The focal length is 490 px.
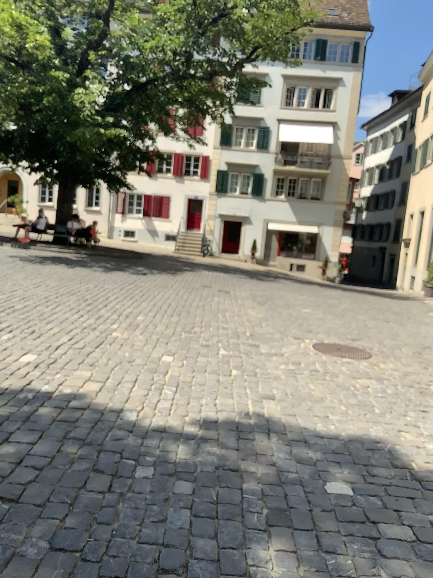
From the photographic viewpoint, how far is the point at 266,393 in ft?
14.7

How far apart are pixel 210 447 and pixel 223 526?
86cm

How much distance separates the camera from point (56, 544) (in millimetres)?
2207

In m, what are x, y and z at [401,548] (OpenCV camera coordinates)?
(0.93, 1.32, 2.45)

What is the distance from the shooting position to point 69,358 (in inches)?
187

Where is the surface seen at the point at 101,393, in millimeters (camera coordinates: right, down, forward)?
(-966, 878, 4055)

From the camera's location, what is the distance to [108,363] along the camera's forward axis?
4793 mm

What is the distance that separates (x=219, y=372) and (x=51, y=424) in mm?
1917

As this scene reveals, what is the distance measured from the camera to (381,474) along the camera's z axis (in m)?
3.20

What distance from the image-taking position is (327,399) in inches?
176

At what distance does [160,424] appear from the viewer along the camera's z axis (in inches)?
142

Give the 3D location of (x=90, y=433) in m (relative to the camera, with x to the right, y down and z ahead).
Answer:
(-0.87, 0.99, 3.31)

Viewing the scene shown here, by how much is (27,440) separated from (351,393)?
2.98 metres

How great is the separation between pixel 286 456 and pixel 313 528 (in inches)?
30.6

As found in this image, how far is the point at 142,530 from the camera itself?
7.79ft

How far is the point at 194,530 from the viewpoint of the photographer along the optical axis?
7.93 ft
